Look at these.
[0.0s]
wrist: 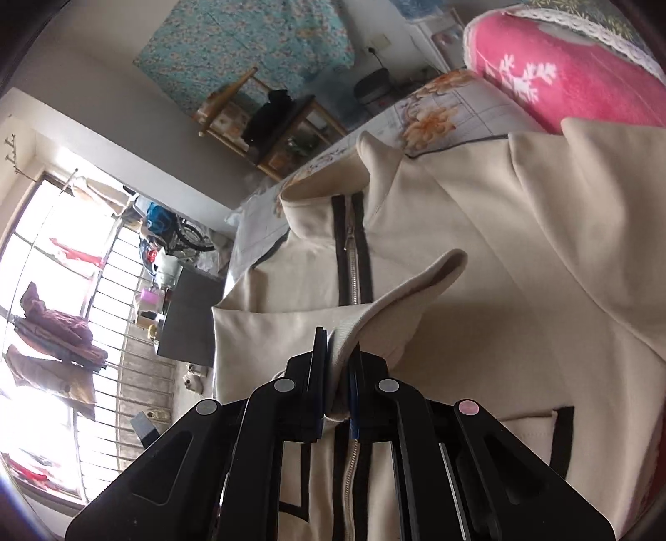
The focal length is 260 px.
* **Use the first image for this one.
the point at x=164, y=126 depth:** 1.16 metres
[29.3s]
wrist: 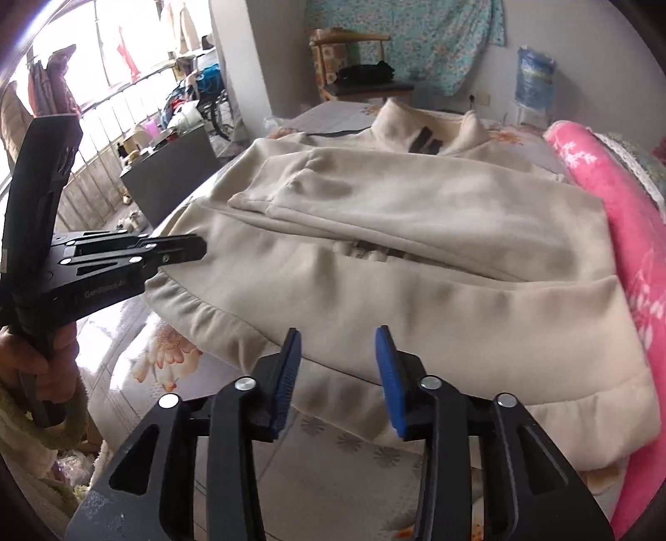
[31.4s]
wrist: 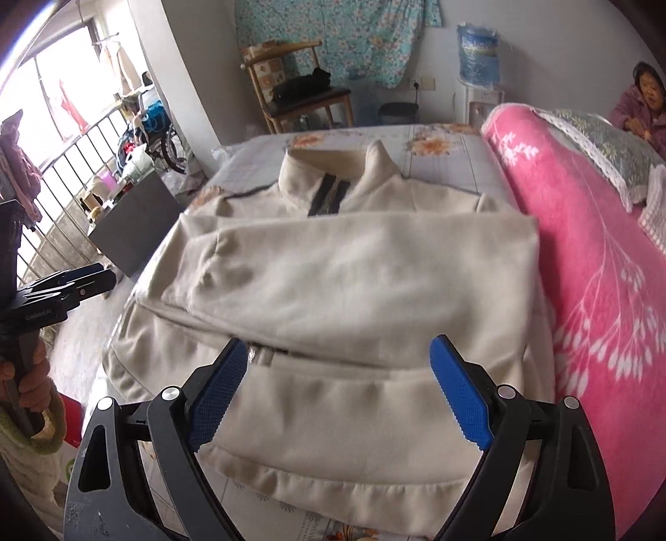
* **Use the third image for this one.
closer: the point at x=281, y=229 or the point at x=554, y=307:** the point at x=554, y=307
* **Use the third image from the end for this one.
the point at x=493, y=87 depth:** 0.23 metres
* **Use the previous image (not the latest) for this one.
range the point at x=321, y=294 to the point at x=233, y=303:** 0.07 metres
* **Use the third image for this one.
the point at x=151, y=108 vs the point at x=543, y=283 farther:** the point at x=151, y=108
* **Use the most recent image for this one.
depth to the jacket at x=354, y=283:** 0.24 metres
